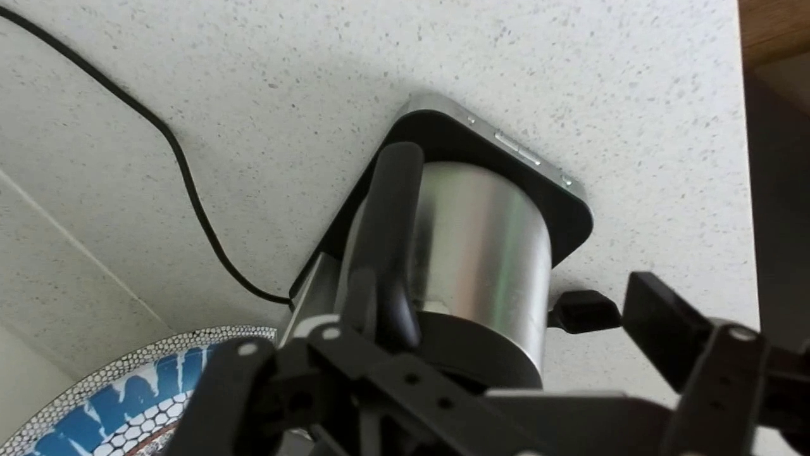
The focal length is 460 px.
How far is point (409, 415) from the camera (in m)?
0.083
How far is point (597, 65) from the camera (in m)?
0.314
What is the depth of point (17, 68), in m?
0.386
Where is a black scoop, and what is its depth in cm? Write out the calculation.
Position in the image: (581, 311)
Opposite edges: (582, 290), (585, 333)
Apparent size = sqrt((585 - 582)^2 + (333 - 290)^2) = 43 px
Actual size ≈ 4.1 cm
Depth = focal length * actual size / apparent size = 460 * 4.1 / 43 = 43.9 cm
